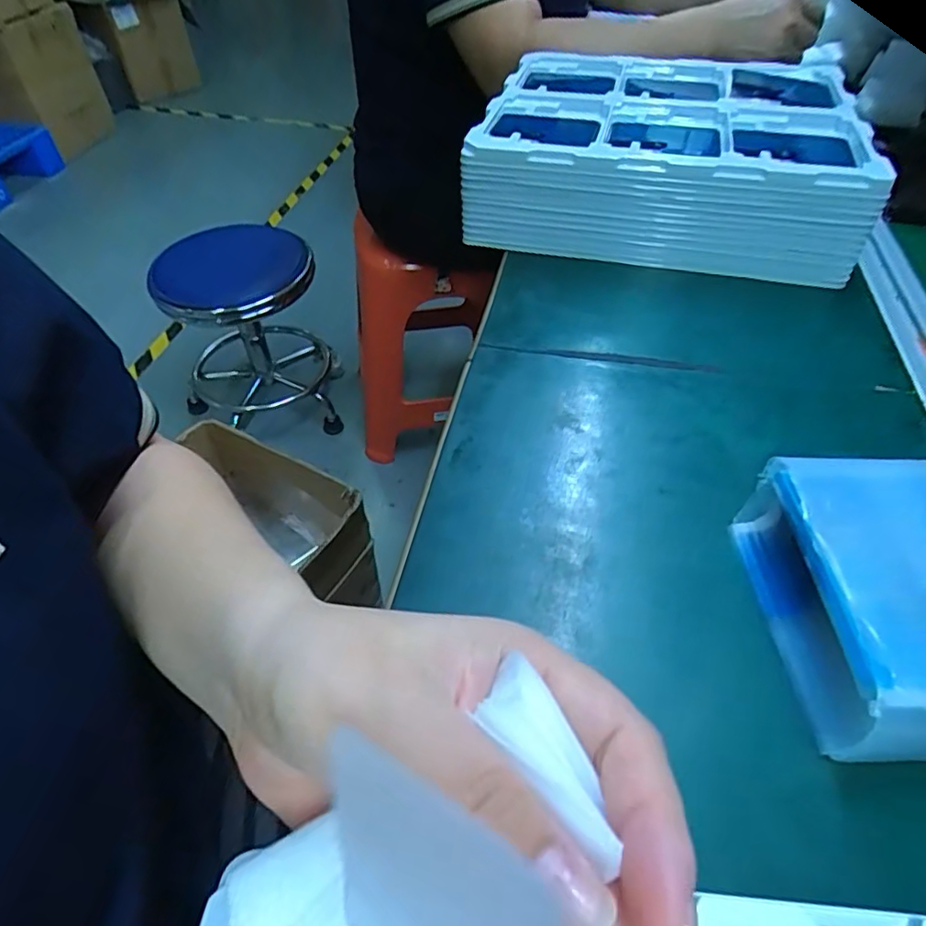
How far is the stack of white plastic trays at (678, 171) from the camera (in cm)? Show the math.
Edge pixels: (467, 134), (893, 184)
Real size ≈ 41.0 cm
Apparent size = √((893 − 467)² + (184 − 134)²) = 429 px
Focal length ≈ 580 px
Distance = focal length × real size ÷ apparent size = 580 × 41.0 ÷ 429 = 55.4 cm
